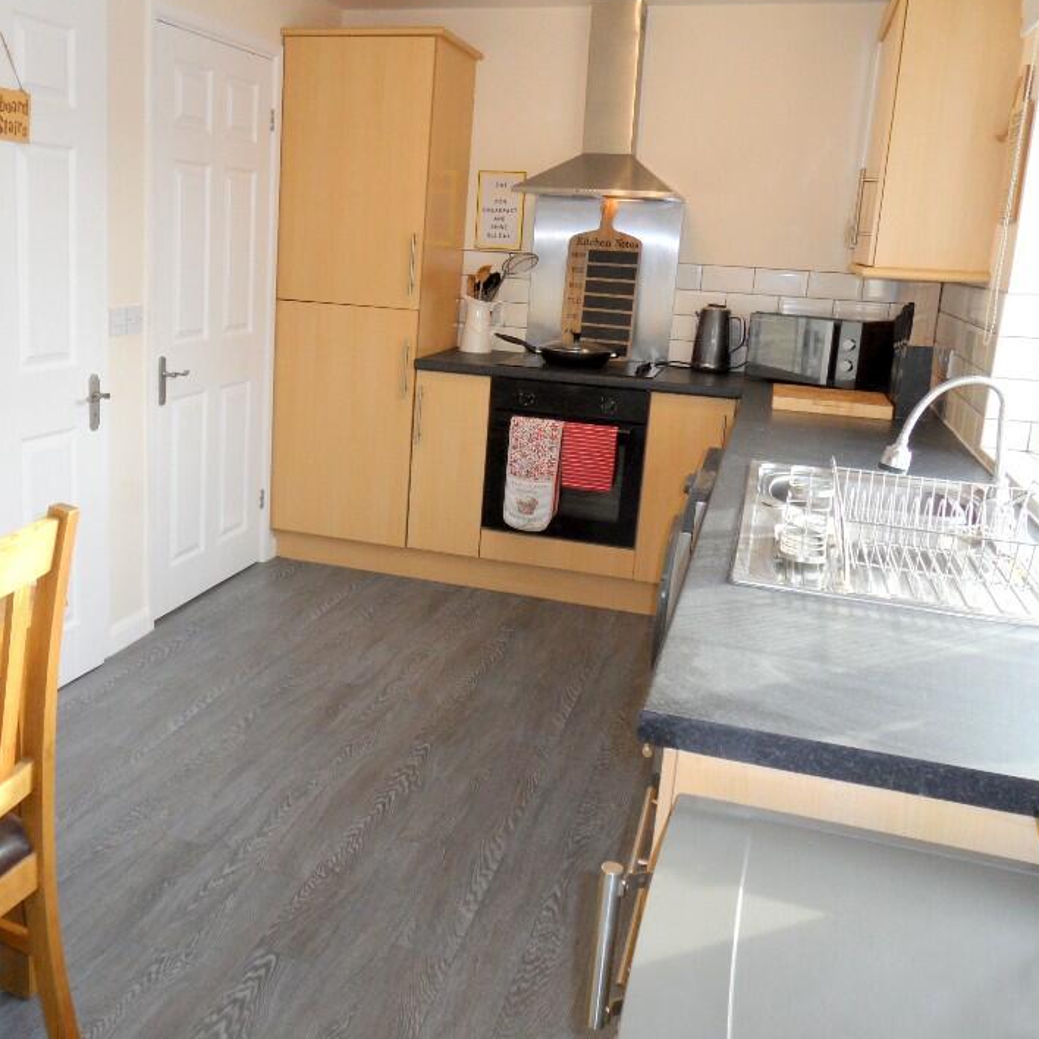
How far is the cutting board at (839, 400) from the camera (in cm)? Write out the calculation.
Endpoints: (771, 397), (893, 408)
Physical size ~ 38.1 cm
Apparent size = sqrt((893 - 771)**2 + (408 - 397)**2) = 122 px
Focal length ~ 1040 px
Depth = focal length * physical size / apparent size = 1040 * 38.1 / 122 = 324.8 cm
